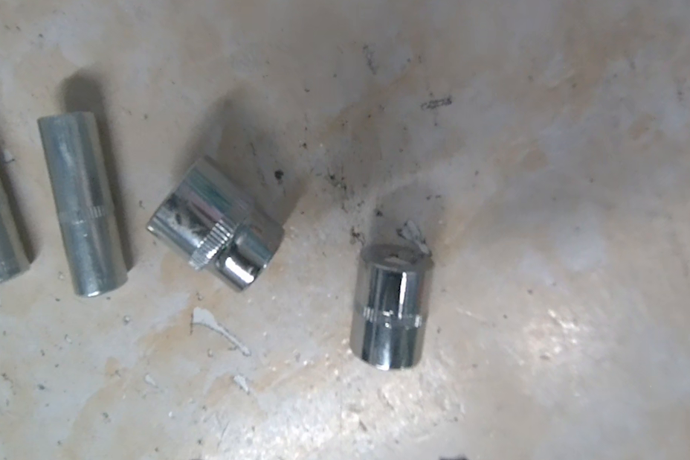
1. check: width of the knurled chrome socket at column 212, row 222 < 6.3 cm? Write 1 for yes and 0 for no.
1
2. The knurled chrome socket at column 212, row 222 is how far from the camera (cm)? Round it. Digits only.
12
